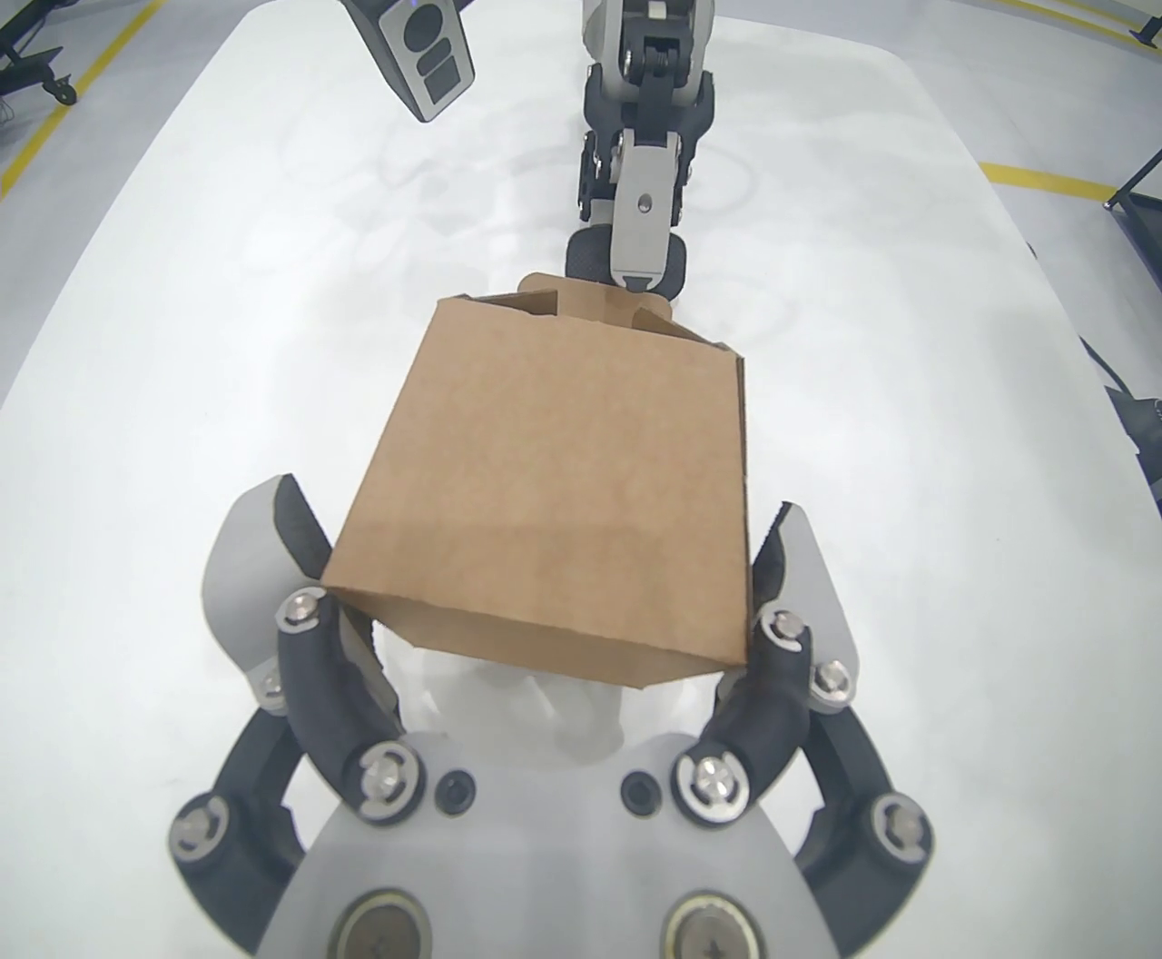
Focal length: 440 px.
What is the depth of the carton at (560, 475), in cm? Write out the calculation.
True size ~ 8.5 cm
Edges: (380, 440), (746, 512)
Apparent size = sqrt((746 - 380)**2 + (512 - 440)**2) = 373 px
Distance = focal length * true size / apparent size = 440 * 8.5 / 373 = 10.0 cm
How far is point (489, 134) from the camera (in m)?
0.27
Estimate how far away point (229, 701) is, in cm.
14.8
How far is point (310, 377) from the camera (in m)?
0.20
